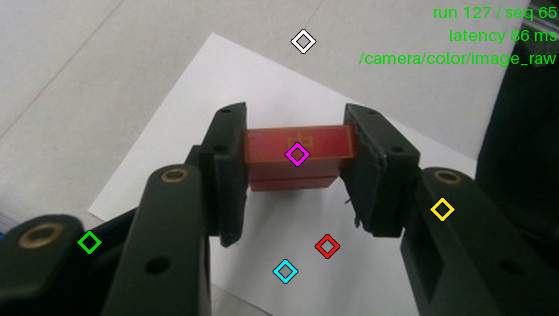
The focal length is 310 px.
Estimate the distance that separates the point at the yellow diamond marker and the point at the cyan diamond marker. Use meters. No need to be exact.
0.08
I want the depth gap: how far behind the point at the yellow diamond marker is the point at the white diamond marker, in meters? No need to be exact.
0.10
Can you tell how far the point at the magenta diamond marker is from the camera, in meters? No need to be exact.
0.10
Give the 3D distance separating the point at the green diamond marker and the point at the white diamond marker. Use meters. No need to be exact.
0.14
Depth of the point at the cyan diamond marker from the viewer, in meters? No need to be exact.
0.13
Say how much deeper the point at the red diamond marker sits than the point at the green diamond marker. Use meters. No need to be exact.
0.06
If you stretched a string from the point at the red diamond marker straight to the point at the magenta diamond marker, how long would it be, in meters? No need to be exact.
0.05
